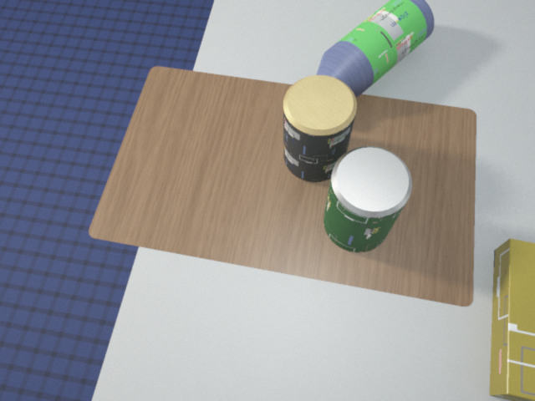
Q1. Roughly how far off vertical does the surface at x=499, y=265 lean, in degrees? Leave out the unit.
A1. 0

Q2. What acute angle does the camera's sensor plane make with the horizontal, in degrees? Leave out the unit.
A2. 25

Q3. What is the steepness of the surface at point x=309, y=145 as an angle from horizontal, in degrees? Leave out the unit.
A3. 90

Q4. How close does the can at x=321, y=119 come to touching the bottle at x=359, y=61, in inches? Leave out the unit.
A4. 0.3

